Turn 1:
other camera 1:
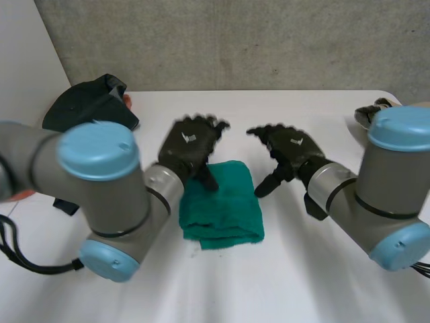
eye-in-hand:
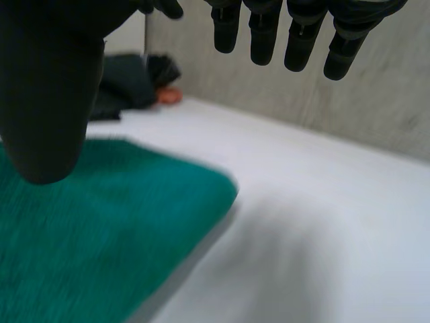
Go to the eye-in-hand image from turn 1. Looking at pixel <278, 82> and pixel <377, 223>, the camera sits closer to pixel <377, 223>.
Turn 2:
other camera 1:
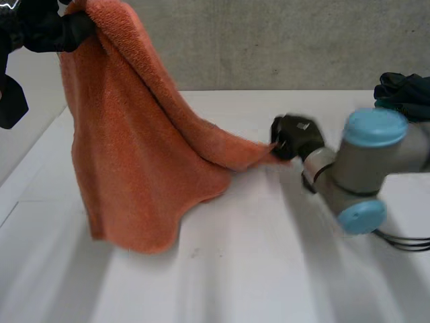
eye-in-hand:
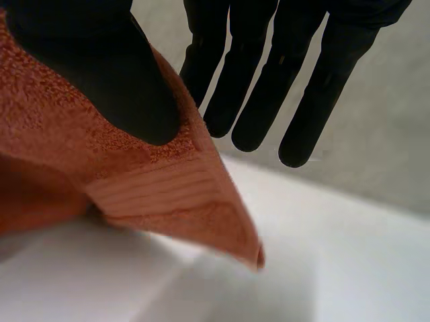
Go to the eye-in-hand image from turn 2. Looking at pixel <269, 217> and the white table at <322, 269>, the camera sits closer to the white table at <322, 269>.
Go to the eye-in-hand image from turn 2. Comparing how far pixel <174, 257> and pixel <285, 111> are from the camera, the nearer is pixel <174, 257>.
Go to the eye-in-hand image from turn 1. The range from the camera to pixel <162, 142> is 435 millimetres.
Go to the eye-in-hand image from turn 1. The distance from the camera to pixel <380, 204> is 329 millimetres.
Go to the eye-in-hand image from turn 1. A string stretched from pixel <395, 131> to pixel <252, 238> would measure 480 millimetres.
